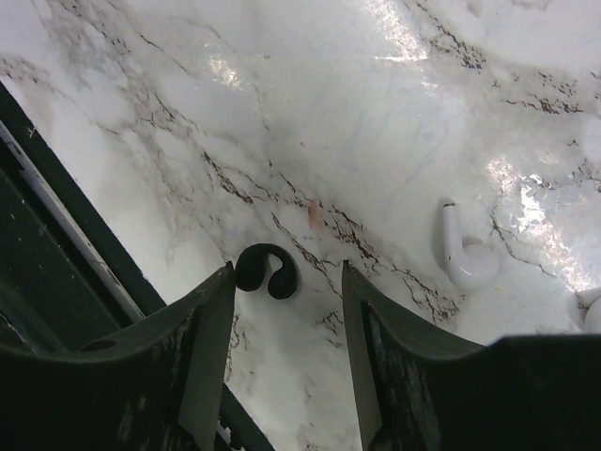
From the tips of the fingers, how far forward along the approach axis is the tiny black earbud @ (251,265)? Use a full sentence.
Along where the gripper points, the separation between its tips and the tiny black earbud @ (251,265) is 1.2 centimeters.

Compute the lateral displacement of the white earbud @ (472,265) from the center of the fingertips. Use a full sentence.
The lateral shift required before the jaws line up with the white earbud @ (472,265) is 6.7 centimeters to the right.

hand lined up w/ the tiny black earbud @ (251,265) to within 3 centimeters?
yep

